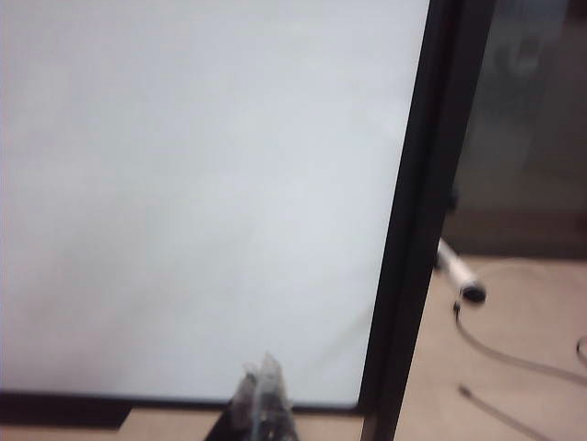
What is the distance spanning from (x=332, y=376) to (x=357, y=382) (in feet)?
0.08

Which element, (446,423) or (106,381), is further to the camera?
(446,423)

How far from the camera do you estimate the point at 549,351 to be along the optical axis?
4.894ft

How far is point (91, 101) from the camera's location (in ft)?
0.93

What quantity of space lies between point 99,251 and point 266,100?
175mm

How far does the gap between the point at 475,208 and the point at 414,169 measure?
191.0 cm

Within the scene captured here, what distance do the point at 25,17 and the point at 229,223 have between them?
0.19 meters

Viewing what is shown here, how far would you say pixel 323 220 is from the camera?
12.57 inches

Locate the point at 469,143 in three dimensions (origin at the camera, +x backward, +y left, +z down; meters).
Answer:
(-1.897, -0.798, -0.349)

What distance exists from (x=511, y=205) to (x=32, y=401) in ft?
6.89

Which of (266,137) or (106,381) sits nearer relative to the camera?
(266,137)

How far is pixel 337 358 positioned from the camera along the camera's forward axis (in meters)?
0.38

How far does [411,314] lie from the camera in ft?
1.11

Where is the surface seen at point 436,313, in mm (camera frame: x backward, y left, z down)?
(-1676, -572, 371)

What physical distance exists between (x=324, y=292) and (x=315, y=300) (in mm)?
11

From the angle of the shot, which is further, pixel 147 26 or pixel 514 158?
pixel 514 158

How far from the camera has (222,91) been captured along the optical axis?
0.28m

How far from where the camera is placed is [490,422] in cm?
118.7

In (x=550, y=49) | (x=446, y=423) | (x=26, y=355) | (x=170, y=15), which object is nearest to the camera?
(x=170, y=15)

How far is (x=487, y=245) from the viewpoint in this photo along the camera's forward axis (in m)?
2.11

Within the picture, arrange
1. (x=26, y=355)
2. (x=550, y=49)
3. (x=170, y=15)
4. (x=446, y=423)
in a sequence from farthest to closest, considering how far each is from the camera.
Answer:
1. (x=550, y=49)
2. (x=446, y=423)
3. (x=26, y=355)
4. (x=170, y=15)

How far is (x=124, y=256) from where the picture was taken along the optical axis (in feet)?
1.08

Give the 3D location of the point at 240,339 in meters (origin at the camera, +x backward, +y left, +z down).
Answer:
(-0.364, 0.045, 0.103)
